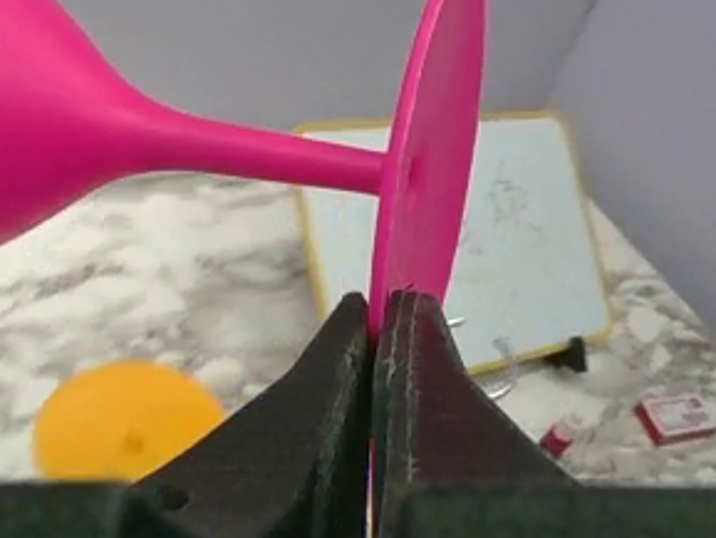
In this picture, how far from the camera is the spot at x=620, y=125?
Around 1.059 meters

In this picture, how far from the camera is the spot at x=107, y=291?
Around 0.750 meters

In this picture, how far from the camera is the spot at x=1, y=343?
Around 0.690 meters

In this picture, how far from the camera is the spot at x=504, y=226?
Around 0.819 meters

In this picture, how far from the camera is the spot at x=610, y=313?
Around 0.871 meters

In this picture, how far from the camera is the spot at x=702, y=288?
Around 1.016 meters

